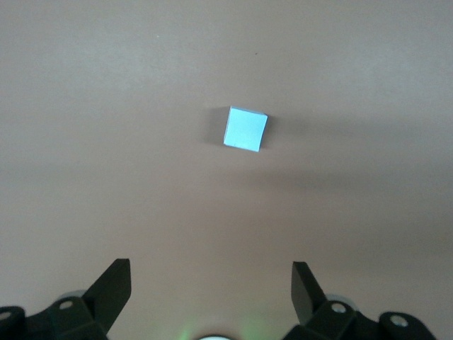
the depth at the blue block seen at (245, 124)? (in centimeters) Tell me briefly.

Looking through the camera, the blue block seen at (245, 124) is about 43.9 cm away.

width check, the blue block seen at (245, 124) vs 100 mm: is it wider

No.

